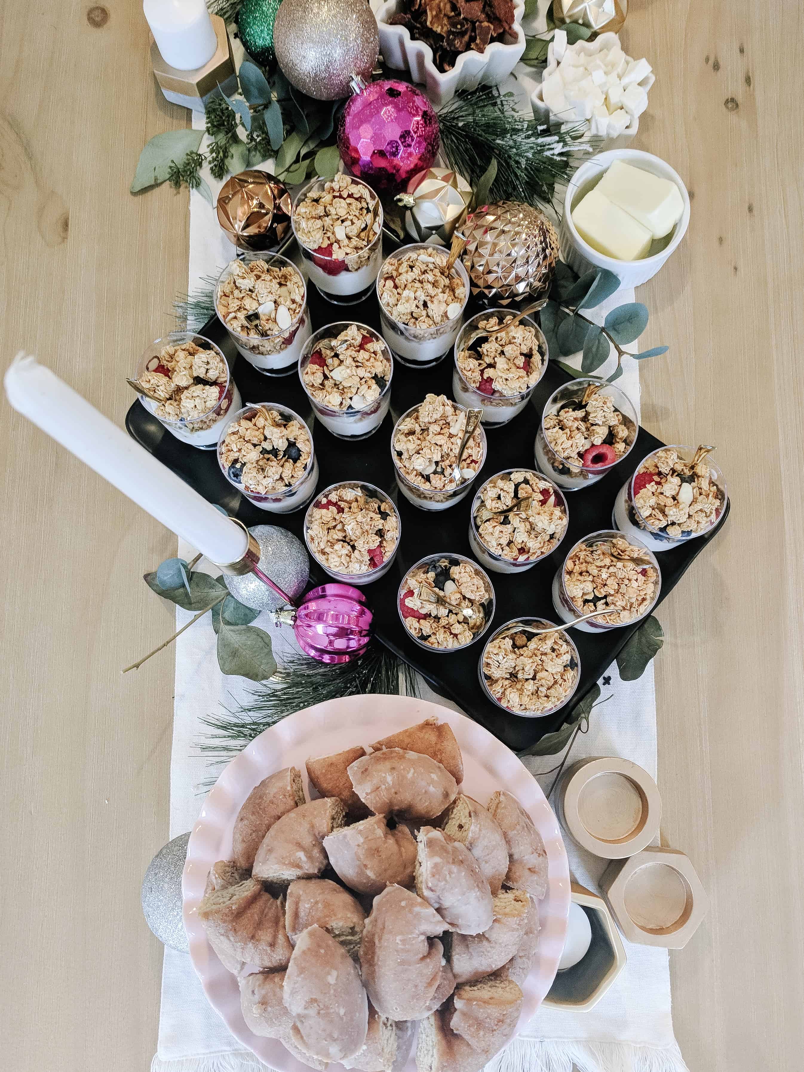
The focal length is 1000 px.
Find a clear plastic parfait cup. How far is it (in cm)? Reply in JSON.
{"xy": [346, 268], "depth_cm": 70.9}
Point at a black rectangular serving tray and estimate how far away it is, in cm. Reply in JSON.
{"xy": [421, 521], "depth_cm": 74.5}
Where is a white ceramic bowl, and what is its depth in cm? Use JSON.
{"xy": [585, 251], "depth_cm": 75.7}
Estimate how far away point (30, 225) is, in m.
0.83
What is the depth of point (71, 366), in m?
0.81
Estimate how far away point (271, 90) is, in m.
0.78
